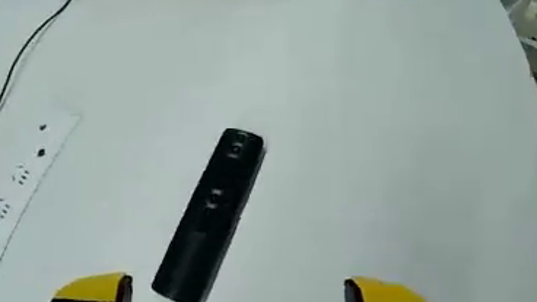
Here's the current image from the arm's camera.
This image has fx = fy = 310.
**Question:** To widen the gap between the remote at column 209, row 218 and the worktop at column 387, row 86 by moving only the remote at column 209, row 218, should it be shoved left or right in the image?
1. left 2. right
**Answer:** 1. left

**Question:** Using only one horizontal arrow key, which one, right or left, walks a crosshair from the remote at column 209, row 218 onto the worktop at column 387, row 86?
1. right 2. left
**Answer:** 1. right

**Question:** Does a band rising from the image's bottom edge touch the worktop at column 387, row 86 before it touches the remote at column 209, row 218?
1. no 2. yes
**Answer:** 1. no

